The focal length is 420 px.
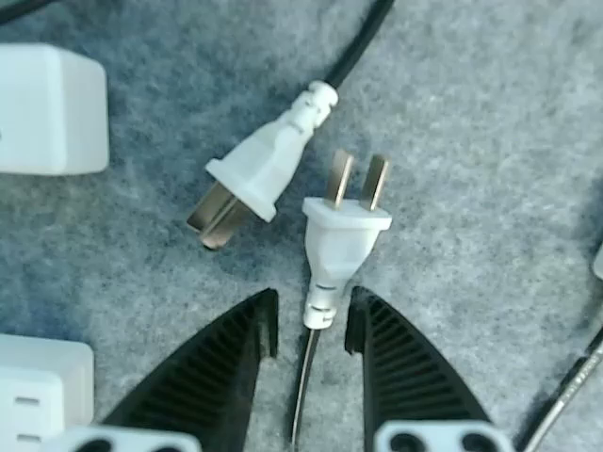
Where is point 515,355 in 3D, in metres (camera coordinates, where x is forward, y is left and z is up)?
(0.137, -0.065, -0.041)

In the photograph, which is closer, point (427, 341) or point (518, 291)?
point (427, 341)

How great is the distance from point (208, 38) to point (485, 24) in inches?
3.04

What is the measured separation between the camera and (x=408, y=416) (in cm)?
8.2

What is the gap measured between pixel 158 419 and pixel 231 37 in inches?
3.82

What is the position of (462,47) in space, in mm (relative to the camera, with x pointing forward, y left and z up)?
(120, -42, 50)

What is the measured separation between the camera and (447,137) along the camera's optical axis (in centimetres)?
12.4

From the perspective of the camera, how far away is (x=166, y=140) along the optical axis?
124 millimetres

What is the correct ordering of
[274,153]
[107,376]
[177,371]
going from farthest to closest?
[107,376], [274,153], [177,371]

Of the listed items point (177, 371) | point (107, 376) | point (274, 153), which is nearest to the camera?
point (177, 371)

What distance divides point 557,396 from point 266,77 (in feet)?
0.448

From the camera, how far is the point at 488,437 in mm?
77

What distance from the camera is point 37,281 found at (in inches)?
5.17

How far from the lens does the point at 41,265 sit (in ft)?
0.428

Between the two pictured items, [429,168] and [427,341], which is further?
[429,168]

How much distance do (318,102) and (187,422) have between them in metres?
0.084

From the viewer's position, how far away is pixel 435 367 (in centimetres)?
9.4

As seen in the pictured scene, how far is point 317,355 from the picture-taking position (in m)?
0.137

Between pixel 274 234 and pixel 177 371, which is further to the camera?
pixel 274 234

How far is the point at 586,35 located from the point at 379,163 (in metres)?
0.069

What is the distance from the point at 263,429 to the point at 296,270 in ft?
0.183

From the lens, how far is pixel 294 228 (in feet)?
0.423

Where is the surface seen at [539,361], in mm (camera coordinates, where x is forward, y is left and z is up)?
(137, -73, -43)
